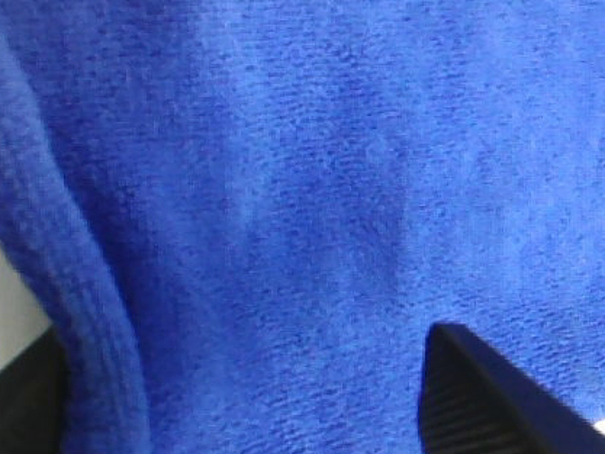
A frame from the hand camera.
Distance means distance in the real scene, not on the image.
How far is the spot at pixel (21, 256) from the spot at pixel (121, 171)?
About 2.1 centimetres

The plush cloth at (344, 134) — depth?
About 13.7 centimetres

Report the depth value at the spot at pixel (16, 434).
About 8.7 centimetres

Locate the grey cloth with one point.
Not visible

